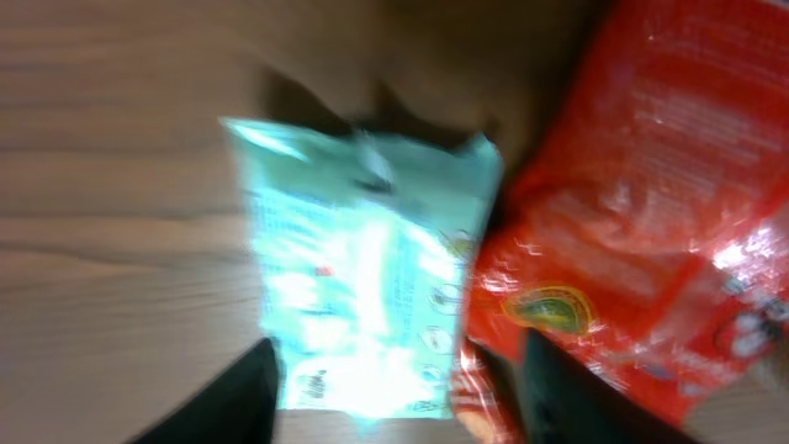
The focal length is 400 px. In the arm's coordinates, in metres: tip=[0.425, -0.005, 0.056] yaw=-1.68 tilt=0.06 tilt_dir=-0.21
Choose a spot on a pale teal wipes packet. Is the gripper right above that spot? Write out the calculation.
Pale teal wipes packet: at (371, 202)
Where the gripper would land: (390, 293)
Error right in the image ≈ -0.005 m
Error up in the image ≈ 0.031 m
Image right, in the arm's axes = (cos(yaw), sin(yaw)) = (cos(-1.68), sin(-1.68)) = (-0.109, -0.994)
Image up, in the arm's axes = (-sin(yaw), cos(yaw)) = (0.994, -0.109)
Move = error right × image right + error up × image up = -0.005 × (-0.109, -0.994) + 0.031 × (0.994, -0.109) = (0.031, 0.002) m
Goal = tip + move = (0.425, -0.005) + (0.031, 0.002) = (0.456, -0.003) m
Distance to move = √(0.031² + 0.002²) = 0.031 m
Lined up (within 0.02 m)? 0.031 ≥ 0.02, so no
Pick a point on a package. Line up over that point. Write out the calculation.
Package: at (483, 408)
Where the gripper would land: (390, 293)
Error right in the image ≈ 0.043 m
Error up in the image ≈ -0.082 m
Image right, in the arm's axes = (cos(yaw), sin(yaw)) = (cos(-1.68), sin(-1.68)) = (-0.109, -0.994)
Image up, in the arm's axes = (-sin(yaw), cos(yaw)) = (0.994, -0.109)
Move = error right × image right + error up × image up = 0.043 × (-0.109, -0.994) + (-0.082) × (0.994, -0.109) = (-0.086, -0.034) m
Goal = tip + move = (0.425, -0.005) + (-0.086, -0.034) = (0.339, -0.039) m
Distance to move = √((-0.086)² + (-0.034)²) = 0.092 m
Lined up already (within 0.02 m)? 0.092 ≥ 0.02, so no
